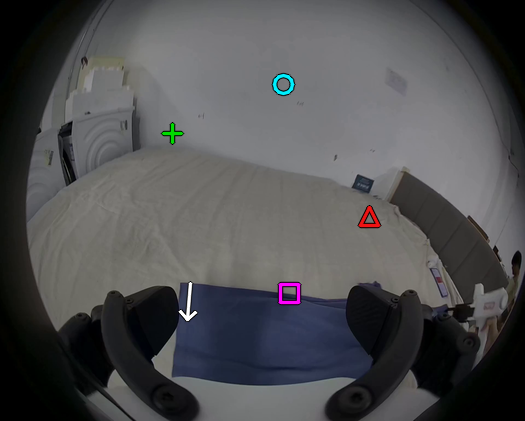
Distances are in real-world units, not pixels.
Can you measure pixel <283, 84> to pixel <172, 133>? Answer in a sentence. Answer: The actual distance between pixel <283, 84> and pixel <172, 133> is close to 33.7 inches.
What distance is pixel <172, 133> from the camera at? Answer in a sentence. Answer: The camera is separated from pixel <172, 133> by 37.6 inches.
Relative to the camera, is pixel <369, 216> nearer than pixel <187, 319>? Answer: no
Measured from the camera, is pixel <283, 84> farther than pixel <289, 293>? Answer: yes
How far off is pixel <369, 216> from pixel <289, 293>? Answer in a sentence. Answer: The real-world distance between pixel <289, 293> and pixel <369, 216> is approximately 24.5 inches.
